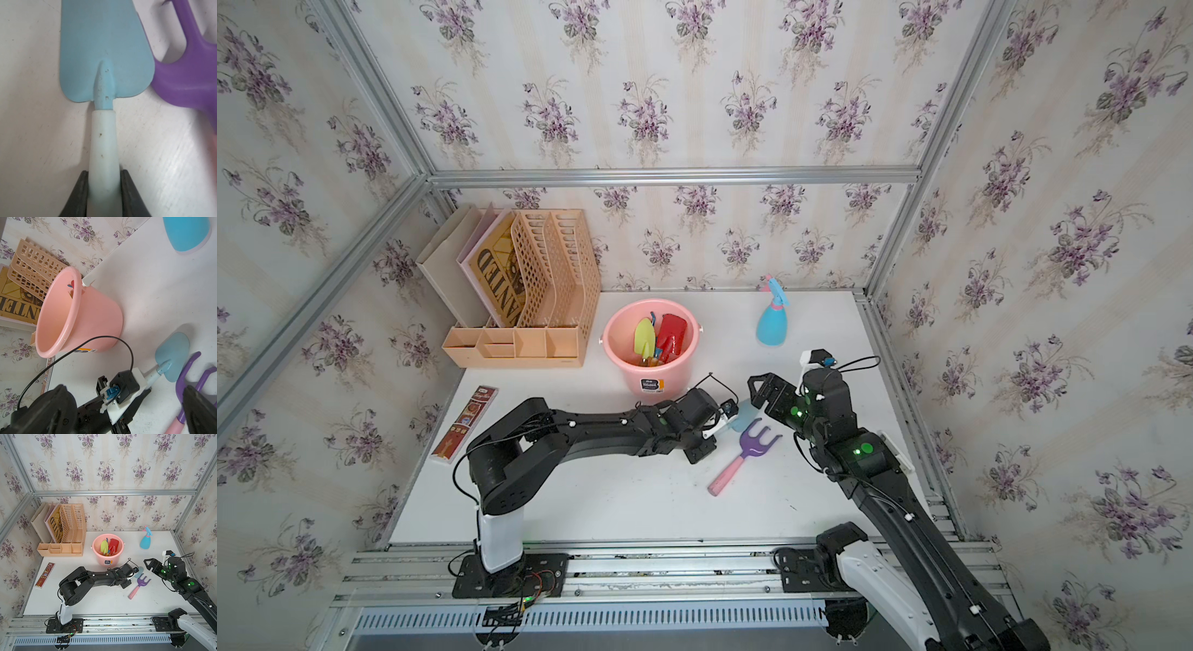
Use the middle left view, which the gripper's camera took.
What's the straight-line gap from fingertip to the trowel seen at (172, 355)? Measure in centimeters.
Right now, the trowel seen at (172, 355) is 20.7cm from the gripper tips.
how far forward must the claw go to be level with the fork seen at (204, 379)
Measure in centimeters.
Moving straight along its axis, the tool tip reaches the level of the fork seen at (204, 379) after 8.9cm.
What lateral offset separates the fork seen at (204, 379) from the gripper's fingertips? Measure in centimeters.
Measured left/right from the fingertips, the fork seen at (204, 379) sits 13.7cm right.
